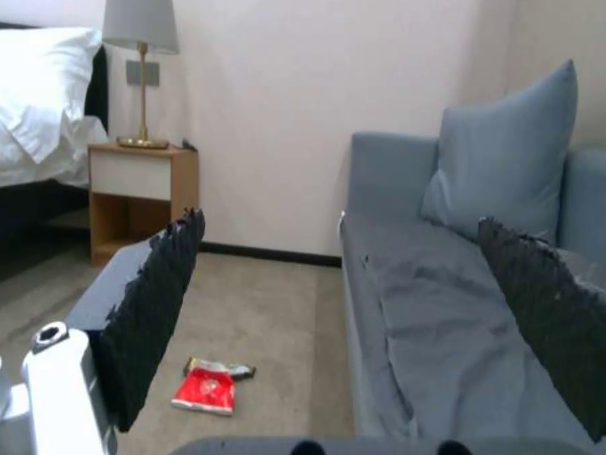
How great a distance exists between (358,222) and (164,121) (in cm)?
117.9

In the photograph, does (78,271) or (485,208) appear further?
(78,271)

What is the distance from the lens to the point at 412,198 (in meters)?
1.603

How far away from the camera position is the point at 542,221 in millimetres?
1015

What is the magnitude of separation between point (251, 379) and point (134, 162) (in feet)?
3.164

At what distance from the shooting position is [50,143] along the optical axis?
4.145ft

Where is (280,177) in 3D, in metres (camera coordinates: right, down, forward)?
(-0.122, -0.207, 1.828)

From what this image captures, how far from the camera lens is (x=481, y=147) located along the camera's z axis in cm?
122.8

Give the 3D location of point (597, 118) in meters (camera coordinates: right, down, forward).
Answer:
(1.012, -0.281, 1.097)

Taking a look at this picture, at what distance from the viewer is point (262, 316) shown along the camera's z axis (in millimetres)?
1347

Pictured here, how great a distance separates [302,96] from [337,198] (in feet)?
1.488

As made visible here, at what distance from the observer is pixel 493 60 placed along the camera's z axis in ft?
5.411

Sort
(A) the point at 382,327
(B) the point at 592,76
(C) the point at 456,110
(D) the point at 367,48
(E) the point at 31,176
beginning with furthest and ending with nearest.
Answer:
1. (D) the point at 367,48
2. (C) the point at 456,110
3. (E) the point at 31,176
4. (B) the point at 592,76
5. (A) the point at 382,327

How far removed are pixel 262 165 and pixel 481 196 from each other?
3.597 feet

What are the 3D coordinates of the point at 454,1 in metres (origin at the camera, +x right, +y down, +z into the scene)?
(0.764, -0.853, 1.620)

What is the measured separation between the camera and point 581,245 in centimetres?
93.5

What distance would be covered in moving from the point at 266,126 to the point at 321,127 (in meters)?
0.297

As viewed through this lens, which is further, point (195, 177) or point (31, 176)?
point (195, 177)

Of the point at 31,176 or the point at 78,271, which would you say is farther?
the point at 78,271

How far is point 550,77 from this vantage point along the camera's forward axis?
0.996 m

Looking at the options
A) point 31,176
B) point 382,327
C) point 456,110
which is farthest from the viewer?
point 456,110

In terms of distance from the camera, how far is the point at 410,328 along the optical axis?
60.0 centimetres

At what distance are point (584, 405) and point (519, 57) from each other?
188.4 centimetres
